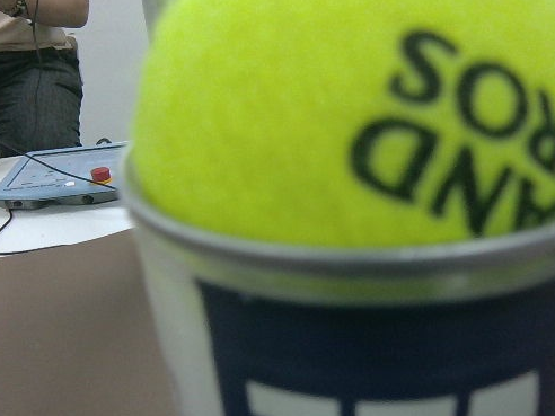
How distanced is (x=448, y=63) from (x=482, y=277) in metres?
0.040

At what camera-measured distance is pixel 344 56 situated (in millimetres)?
90

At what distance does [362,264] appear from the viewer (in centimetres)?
7.5

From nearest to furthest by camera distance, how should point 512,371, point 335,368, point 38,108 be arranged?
point 335,368 → point 512,371 → point 38,108

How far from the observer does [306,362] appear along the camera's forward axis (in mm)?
75

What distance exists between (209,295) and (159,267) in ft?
0.055

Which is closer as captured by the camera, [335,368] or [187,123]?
[335,368]

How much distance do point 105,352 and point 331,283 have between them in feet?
1.082

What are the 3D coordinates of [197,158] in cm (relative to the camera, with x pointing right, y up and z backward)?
(-1.4, 0.9, -9.6)

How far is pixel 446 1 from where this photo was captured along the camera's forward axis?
99mm

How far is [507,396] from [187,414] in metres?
0.060

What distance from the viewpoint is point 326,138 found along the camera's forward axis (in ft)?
0.289

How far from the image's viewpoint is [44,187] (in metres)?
0.853

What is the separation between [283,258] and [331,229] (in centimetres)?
1.7

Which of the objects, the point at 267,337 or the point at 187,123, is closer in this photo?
the point at 267,337

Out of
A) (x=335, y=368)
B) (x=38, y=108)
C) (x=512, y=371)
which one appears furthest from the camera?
(x=38, y=108)

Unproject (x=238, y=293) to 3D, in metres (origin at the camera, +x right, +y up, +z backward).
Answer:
(-0.006, -0.013, -0.080)

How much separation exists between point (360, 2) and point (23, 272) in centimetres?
45.9

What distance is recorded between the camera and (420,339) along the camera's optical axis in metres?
0.078

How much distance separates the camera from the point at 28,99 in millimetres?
1275

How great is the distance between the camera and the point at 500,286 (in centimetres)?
8.6

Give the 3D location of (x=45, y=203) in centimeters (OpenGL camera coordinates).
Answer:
(-36.5, 0.6, -85.2)
